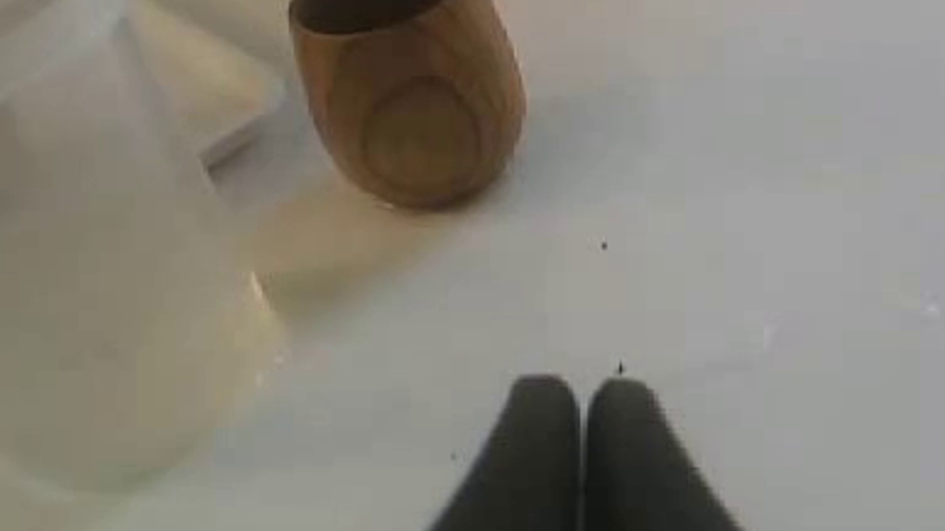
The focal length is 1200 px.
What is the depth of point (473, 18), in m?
0.43
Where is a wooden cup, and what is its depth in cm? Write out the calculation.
Location: (407, 67)
Opposite edges: (311, 110), (508, 44)
Apparent size = sqrt((508 - 311)^2 + (110 - 44)^2) = 208 px
Physical size: about 7.7 cm
Distance = focal length * physical size / apparent size = 1200 * 7.7 / 208 = 44.4 cm
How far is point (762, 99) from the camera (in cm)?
48.2
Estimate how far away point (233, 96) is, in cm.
57.5
